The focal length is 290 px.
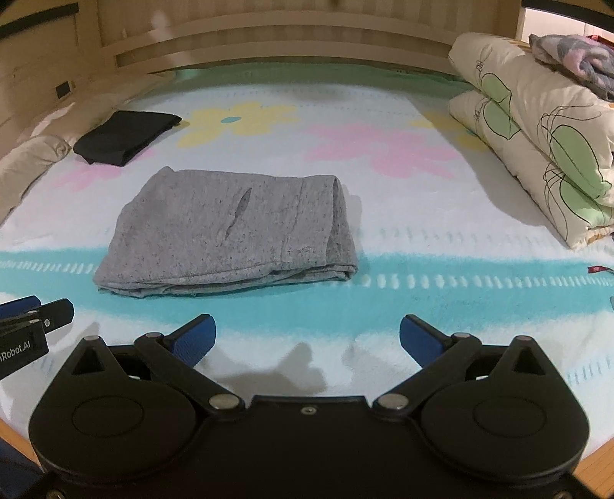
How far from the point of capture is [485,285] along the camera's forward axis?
0.30 meters

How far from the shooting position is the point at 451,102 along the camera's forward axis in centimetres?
66.7

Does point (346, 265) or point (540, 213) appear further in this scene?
point (540, 213)

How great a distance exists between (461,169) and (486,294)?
293 mm

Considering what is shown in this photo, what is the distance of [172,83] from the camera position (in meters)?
0.94

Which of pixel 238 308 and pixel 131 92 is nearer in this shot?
pixel 238 308

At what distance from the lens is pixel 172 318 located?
271 millimetres

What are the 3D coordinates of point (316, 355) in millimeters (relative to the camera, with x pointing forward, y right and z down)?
(250, 5, 88)

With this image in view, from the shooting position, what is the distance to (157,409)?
0.165 ft

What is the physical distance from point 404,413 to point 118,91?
1.28m

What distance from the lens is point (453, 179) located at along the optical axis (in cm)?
45.3

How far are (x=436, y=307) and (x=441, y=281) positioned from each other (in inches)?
1.48

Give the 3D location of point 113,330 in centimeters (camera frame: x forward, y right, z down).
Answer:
(25.7, -22.0, 8.0)

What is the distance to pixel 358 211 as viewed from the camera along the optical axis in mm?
387

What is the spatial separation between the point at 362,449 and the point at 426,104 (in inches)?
36.41

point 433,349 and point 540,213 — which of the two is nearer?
point 433,349

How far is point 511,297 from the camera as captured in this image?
0.29 m

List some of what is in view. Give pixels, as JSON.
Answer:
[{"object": "bunched cloth", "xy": [576, 58]}, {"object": "grey pants", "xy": [230, 234]}]
